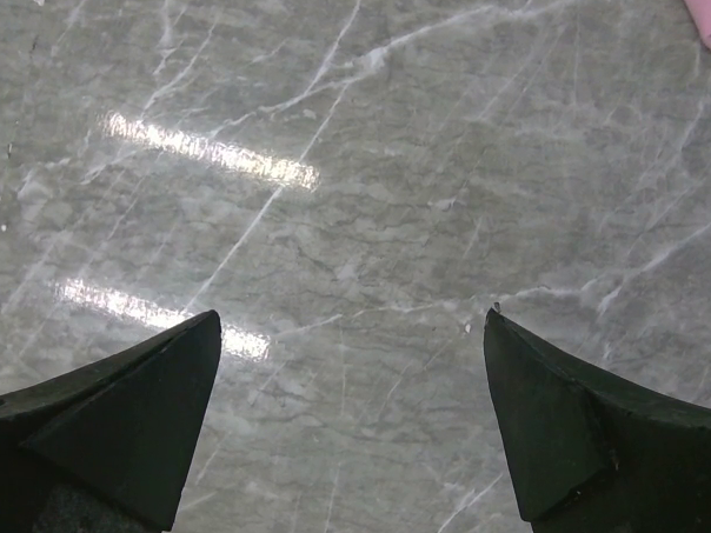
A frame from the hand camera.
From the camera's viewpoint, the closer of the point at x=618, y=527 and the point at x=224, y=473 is the point at x=618, y=527.
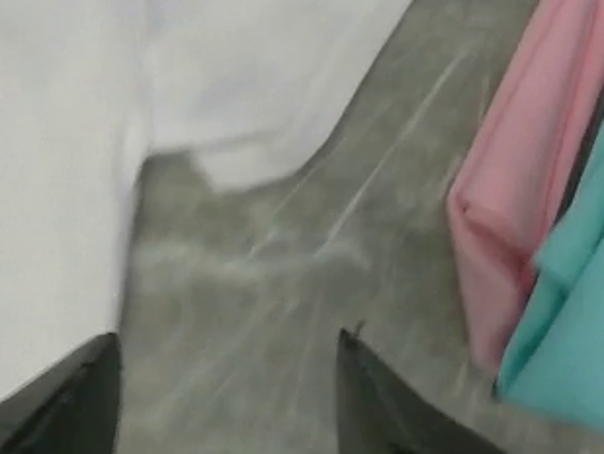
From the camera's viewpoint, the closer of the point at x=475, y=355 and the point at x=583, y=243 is the point at x=583, y=243.
